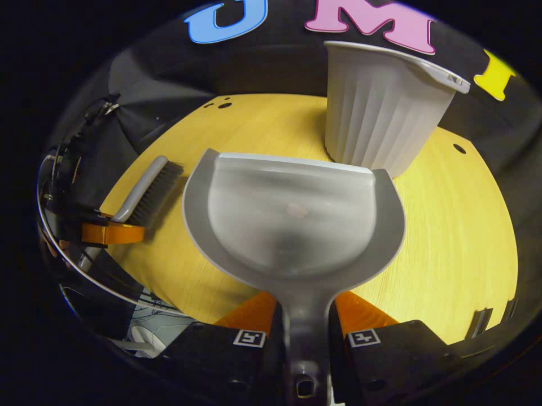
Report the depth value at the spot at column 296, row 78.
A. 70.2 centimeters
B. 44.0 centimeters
B.

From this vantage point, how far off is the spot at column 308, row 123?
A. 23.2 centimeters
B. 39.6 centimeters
B.

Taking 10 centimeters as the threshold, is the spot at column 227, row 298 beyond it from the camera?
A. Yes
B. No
A.

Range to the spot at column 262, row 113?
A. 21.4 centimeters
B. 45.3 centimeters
B.

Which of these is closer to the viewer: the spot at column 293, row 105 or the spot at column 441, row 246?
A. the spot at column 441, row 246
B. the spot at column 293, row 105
A.

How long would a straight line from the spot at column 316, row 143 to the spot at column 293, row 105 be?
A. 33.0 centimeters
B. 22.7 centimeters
B.

